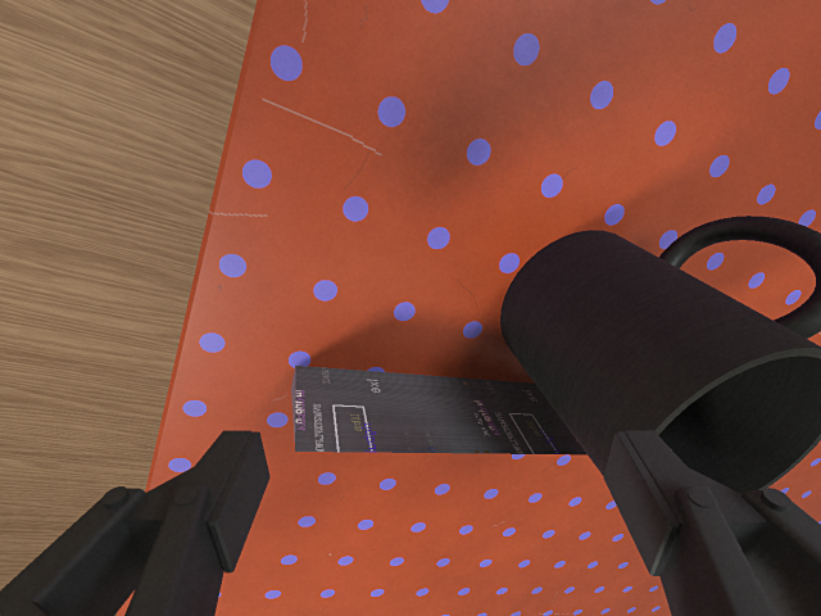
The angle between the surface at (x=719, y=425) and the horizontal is 90 deg.
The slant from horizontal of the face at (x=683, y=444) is 90 deg.
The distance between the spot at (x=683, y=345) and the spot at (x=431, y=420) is 0.11 meters.
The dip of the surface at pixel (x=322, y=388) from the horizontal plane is 90 deg.
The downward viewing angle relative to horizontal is 57 deg.
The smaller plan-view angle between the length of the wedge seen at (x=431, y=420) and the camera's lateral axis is 16 deg.
